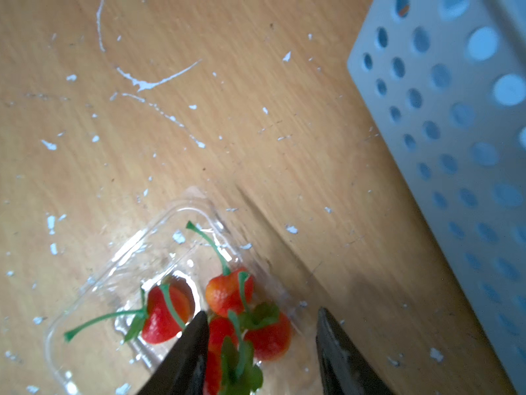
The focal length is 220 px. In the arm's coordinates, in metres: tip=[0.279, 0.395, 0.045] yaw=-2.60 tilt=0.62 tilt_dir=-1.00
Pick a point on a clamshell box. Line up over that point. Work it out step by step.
Clamshell box: at (129, 274)
Going straight down, the gripper lands at: (256, 299)
Offset right in the image ≈ -0.079 m
Offset up in the image ≈ 0.012 m
Image right, in the arm's axes = (cos(yaw), sin(yaw)) = (cos(-2.60), sin(-2.60)) = (-0.857, -0.516)
Image up, in the arm's axes = (-sin(yaw), cos(yaw)) = (0.516, -0.857)
Move = offset right * image right + offset up * image up = -0.079 * (-0.857, -0.516) + 0.012 * (0.516, -0.857) = (0.074, 0.030) m
New position = tip + move = (0.279, 0.395) + (0.074, 0.030) = (0.353, 0.425) m
Length of the move = sqrt(0.074^2 + 0.030^2) = 0.080 m
Lined up to begin with (within 0.02 m)? 0.080 >= 0.02, so no
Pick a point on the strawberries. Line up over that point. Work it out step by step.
Strawberries: at (224, 293)
Going straight down, the gripper lands at: (256, 299)
Offset right in the image ≈ -0.017 m
Offset up in the image ≈ 0.006 m
Image right, in the arm's axes = (cos(yaw), sin(yaw)) = (cos(-2.60), sin(-2.60)) = (-0.857, -0.516)
Image up, in the arm's axes = (-sin(yaw), cos(yaw)) = (0.516, -0.857)
Move = offset right * image right + offset up * image up = -0.017 * (-0.857, -0.516) + 0.006 * (0.516, -0.857) = (0.018, 0.004) m
New position = tip + move = (0.279, 0.395) + (0.018, 0.004) = (0.297, 0.399) m
Length of the move = sqrt(0.018^2 + 0.004^2) = 0.018 m
Lined up to begin with (within 0.02 m)? 0.018 < 0.02, so yes
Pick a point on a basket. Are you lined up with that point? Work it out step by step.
Basket: at (466, 137)
Going straight down, the gripper lands at: (256, 299)
Offset right in the image ≈ 0.076 m
Offset up in the image ≈ 0.068 m
Image right, in the arm's axes = (cos(yaw), sin(yaw)) = (cos(-2.60), sin(-2.60)) = (-0.857, -0.516)
Image up, in the arm's axes = (-sin(yaw), cos(yaw)) = (0.516, -0.857)
Move = offset right * image right + offset up * image up = 0.076 * (-0.857, -0.516) + 0.068 * (0.516, -0.857) = (-0.030, -0.097) m
New position = tip + move = (0.279, 0.395) + (-0.030, -0.097) = (0.249, 0.298) m
Length of the move = sqrt((-0.030)^2 + (-0.097)^2) = 0.102 m
Lined up (within 0.02 m)? 0.102 >= 0.02, so no
